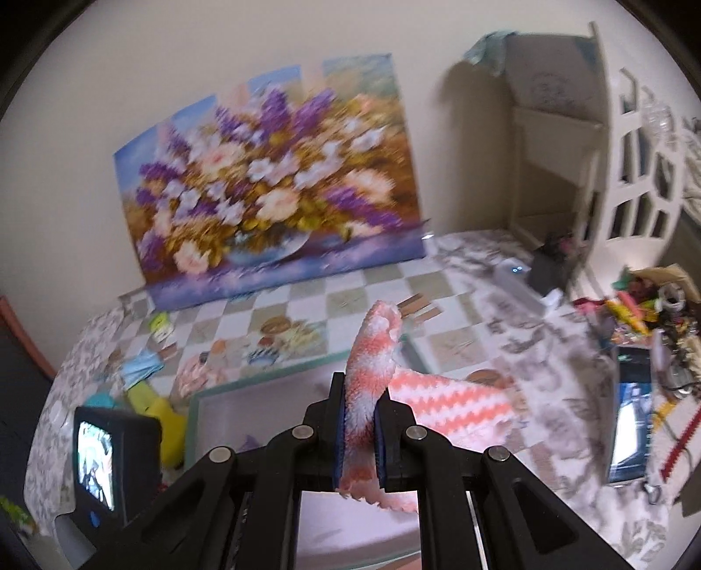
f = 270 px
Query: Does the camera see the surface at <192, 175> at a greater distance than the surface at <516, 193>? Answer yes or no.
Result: no
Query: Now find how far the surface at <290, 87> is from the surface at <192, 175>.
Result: approximately 0.233 metres
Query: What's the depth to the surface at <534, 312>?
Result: approximately 0.336 metres
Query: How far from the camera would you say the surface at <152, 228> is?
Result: approximately 0.412 metres
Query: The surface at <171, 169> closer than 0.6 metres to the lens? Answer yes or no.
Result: yes
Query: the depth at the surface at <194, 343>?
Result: approximately 0.409 metres
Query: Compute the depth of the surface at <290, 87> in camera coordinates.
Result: approximately 0.328 metres
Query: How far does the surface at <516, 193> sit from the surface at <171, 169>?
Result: approximately 0.716 metres
